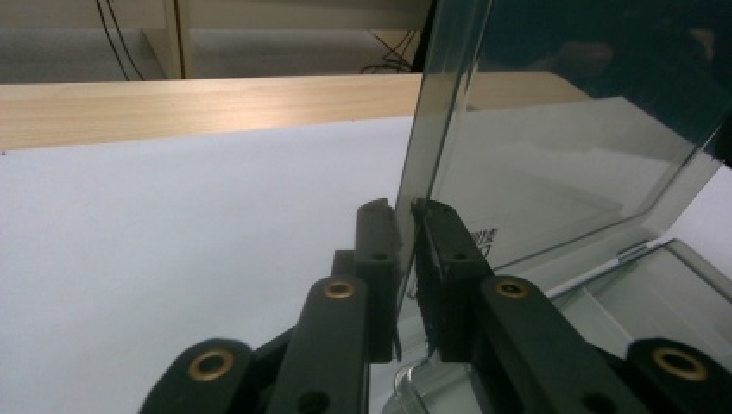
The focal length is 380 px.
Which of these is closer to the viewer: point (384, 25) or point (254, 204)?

Point (254, 204)

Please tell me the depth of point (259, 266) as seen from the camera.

7.1 inches

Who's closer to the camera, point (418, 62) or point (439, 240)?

Point (439, 240)

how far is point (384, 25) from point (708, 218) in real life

61.2 inches

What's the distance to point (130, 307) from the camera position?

6.0 inches

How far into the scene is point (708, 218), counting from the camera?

12.7 inches

